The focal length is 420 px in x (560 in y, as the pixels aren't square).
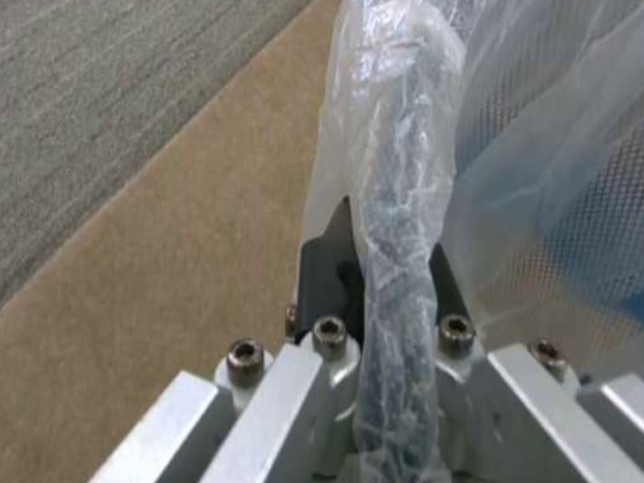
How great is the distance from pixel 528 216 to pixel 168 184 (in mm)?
451

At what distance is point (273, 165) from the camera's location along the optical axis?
1.955 ft

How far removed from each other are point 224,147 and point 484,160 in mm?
462

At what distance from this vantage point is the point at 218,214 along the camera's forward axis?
535 millimetres

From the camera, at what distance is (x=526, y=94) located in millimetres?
169

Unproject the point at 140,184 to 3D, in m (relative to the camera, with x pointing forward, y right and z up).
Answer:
(0.530, -0.227, 0.054)

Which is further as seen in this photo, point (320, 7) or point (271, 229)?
point (320, 7)

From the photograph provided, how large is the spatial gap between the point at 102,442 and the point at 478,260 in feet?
1.18

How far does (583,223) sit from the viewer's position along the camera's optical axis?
19.7cm

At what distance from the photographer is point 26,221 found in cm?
47.7

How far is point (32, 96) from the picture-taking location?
0.56m

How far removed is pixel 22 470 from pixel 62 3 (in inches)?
21.37

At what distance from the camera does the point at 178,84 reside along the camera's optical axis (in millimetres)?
632

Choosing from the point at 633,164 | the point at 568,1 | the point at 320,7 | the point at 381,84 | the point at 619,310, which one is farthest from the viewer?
the point at 320,7

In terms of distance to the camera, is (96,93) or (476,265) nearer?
(476,265)

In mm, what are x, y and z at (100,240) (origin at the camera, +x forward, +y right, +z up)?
(481, -253, 1)

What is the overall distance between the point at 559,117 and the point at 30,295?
486 millimetres

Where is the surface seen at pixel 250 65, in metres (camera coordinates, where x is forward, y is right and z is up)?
(0.687, -0.116, 0.217)

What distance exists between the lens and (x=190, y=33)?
2.277 ft

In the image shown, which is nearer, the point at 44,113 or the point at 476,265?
the point at 476,265

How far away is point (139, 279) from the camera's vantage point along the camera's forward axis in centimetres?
47.2

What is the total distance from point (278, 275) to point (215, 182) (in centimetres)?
13.4

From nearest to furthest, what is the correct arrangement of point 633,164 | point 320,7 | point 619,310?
1. point 633,164
2. point 619,310
3. point 320,7
